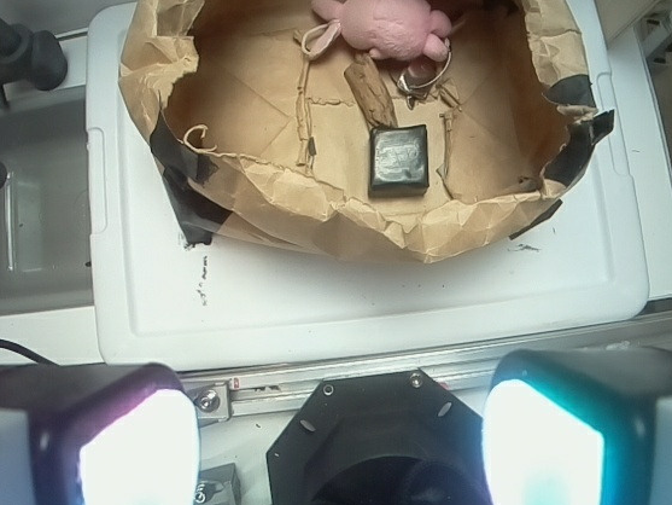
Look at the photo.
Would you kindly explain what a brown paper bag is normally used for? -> It is normally used for carrying or storing things such as groceries.
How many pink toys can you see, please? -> Just one.
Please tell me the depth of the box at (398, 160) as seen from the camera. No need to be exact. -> 0.28 m, roughly.
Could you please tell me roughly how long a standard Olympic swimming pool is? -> About 50 metres.
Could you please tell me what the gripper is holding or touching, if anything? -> The gripper doesn't appear to be holding or touching anything.
